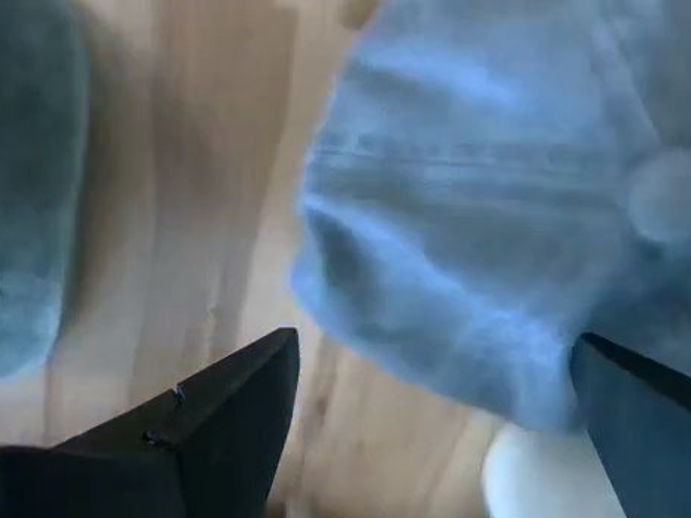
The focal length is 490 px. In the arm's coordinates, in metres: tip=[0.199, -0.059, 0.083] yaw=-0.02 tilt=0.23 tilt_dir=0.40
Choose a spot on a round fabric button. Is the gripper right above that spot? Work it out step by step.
Round fabric button: pixel (679, 179)
Where the gripper would land: (427, 327)
Offset right in the image: about 0.049 m
Offset up in the image: about 0.039 m
Image right, in the arm's axes = (cos(yaw), sin(yaw)) = (cos(-0.02), sin(-0.02)) = (1.000, -0.020)
Image up, in the arm's axes = (-sin(yaw), cos(yaw)) = (0.020, 1.000)
Move = offset right * image right + offset up * image up = 0.049 * (1.000, -0.020) + 0.039 * (0.020, 1.000) = (0.050, 0.038) m
Goal = tip + move = (0.199, -0.059) + (0.050, 0.038) = (0.249, -0.021) m
Length of the move = sqrt(0.050^2 + 0.038^2) = 0.063 m
Lined up (within 0.02 m)? 0.063 >= 0.02, so no
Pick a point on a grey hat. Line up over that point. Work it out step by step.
Grey hat: pixel (3, 54)
Where the gripper would land: (427, 327)
Offset right in the image: about -0.113 m
Offset up in the image: about 0.074 m
Image right, in the arm's axes = (cos(yaw), sin(yaw)) = (cos(-0.02), sin(-0.02)) = (1.000, -0.020)
Image up, in the arm's axes = (-sin(yaw), cos(yaw)) = (0.020, 1.000)
Move = offset right * image right + offset up * image up = -0.113 * (1.000, -0.020) + 0.074 * (0.020, 1.000) = (-0.112, 0.076) m
Goal = tip + move = (0.199, -0.059) + (-0.112, 0.076) = (0.087, 0.017) m
Length of the move = sqrt((-0.112)^2 + 0.076^2) = 0.135 m
Lined up to begin with (within 0.02 m)? 0.135 >= 0.02, so no
